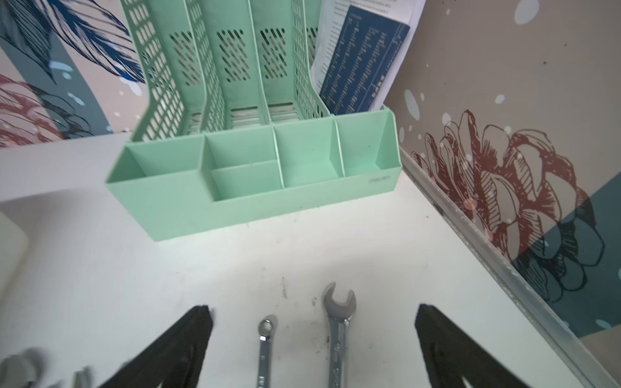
vertical offset of the wrenches at column 338, row 333 from the tool axis in the gripper frame?
0.105 m down
Relative to the gripper, how far over to the left or right is the wrenches at column 338, row 333?
0.025 m to the right
Does the TCP fall short of the wrenches at column 338, row 333 after 0.1 m along its heading? True or false?
False
Does the direction the gripper faces take it within 0.04 m of the file organiser at column 255, row 208? True or false?
False
how far forward along the tool axis is the file organiser at column 255, row 208 relative to the finger tips
0.170 m
